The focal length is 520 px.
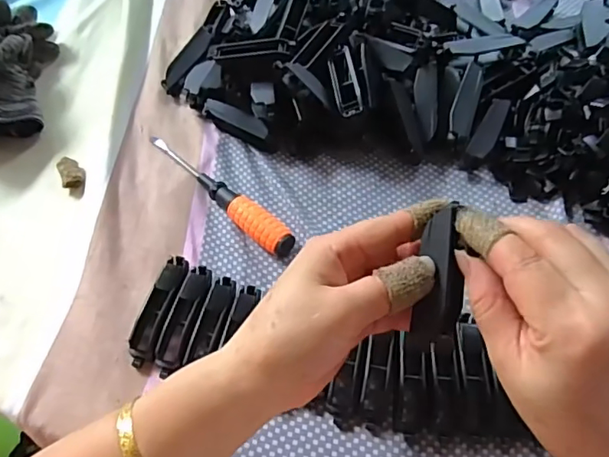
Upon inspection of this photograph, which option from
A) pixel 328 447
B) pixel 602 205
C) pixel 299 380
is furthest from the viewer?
pixel 602 205

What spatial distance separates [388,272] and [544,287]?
0.228 feet

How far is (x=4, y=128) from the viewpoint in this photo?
43.1 cm

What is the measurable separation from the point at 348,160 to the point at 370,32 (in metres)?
0.121

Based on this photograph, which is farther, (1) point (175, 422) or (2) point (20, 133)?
(2) point (20, 133)

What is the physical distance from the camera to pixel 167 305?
1.116 ft

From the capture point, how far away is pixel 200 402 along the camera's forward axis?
0.785 feet

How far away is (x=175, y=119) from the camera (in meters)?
0.457

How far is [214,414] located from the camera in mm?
240

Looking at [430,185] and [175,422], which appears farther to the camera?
[430,185]

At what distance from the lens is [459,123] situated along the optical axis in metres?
0.416

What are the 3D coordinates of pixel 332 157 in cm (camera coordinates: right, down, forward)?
(2.3, -5.8, 42.8)

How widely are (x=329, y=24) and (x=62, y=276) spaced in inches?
11.23

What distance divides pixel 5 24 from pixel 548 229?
50.3cm

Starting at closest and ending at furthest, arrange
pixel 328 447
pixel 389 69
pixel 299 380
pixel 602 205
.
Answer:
pixel 299 380, pixel 328 447, pixel 602 205, pixel 389 69

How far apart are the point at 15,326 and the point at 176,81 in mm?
241

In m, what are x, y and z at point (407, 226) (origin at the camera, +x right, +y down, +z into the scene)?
(0.052, -0.001, 0.263)

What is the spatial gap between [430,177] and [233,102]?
180 mm

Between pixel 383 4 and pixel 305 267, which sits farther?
pixel 383 4

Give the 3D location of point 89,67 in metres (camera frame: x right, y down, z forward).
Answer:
(-0.206, -0.154, 0.501)

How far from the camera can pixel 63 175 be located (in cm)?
41.8

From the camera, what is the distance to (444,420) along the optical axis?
31.2 centimetres

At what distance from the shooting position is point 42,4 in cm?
55.1
